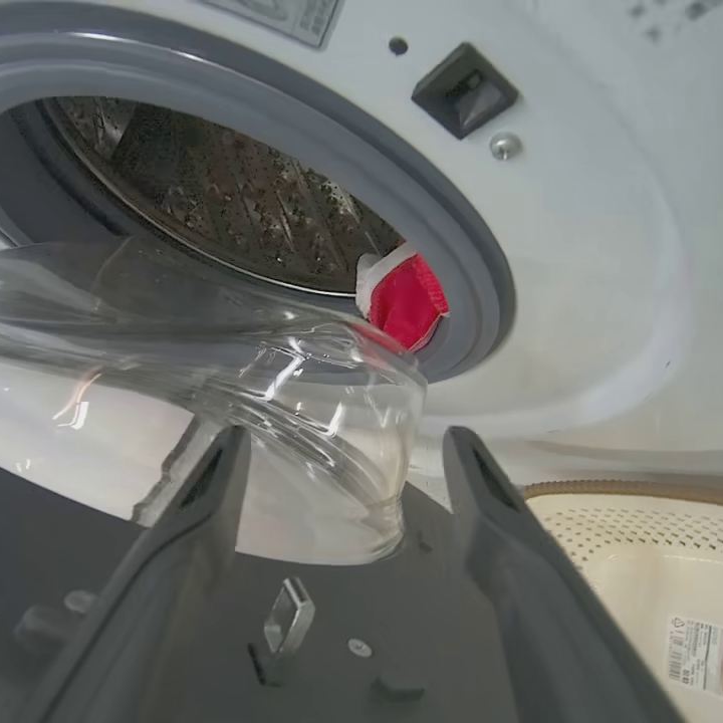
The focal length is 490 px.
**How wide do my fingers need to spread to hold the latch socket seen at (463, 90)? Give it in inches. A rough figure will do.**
1 in.

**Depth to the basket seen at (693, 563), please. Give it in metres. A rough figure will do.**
0.44 m.

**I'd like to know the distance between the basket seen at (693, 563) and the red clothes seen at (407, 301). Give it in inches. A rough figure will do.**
14 in.

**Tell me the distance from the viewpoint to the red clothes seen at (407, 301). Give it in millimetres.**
363 mm.

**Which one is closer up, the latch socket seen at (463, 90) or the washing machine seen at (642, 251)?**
The latch socket.

